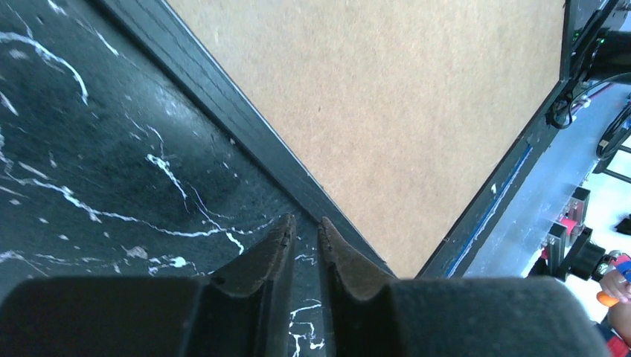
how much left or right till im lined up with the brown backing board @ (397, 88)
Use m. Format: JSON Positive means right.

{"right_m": 0.058}

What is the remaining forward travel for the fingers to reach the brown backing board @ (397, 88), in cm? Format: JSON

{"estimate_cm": 9.4}

